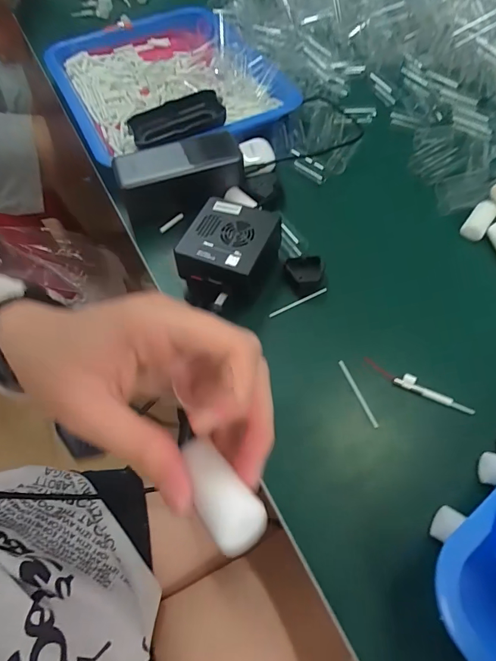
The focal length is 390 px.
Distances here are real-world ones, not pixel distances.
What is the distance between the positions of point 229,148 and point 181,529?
16.17 inches

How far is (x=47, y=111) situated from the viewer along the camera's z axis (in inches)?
34.38

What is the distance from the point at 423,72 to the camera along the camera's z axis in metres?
0.537

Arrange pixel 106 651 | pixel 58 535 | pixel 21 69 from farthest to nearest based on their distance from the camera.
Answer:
pixel 21 69
pixel 58 535
pixel 106 651

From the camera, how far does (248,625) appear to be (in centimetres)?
36.6

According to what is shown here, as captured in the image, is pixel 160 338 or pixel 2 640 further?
pixel 2 640

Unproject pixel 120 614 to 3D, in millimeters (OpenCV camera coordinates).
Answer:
(-114, 255, 345)

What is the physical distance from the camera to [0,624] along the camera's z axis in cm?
28.5

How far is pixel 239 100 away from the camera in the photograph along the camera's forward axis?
0.508 meters

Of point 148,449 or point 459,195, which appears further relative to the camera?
point 459,195

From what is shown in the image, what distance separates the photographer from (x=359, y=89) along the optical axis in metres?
0.538

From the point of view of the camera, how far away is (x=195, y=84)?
21.15 inches

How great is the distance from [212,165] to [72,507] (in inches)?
14.77

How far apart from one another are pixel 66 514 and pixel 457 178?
537 millimetres

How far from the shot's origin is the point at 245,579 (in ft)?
1.294

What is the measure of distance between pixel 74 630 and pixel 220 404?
1.055 feet

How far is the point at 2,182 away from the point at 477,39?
86.0 cm

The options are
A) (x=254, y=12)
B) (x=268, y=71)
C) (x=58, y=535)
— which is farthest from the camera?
(x=254, y=12)

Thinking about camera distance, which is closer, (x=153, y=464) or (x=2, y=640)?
(x=153, y=464)

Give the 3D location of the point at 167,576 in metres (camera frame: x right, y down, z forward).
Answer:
(-0.087, 0.264, 0.415)

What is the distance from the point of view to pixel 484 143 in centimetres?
46.2

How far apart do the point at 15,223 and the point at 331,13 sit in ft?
2.347

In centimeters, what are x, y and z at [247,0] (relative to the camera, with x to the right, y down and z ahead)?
(-0.1, -48.4, 58.7)
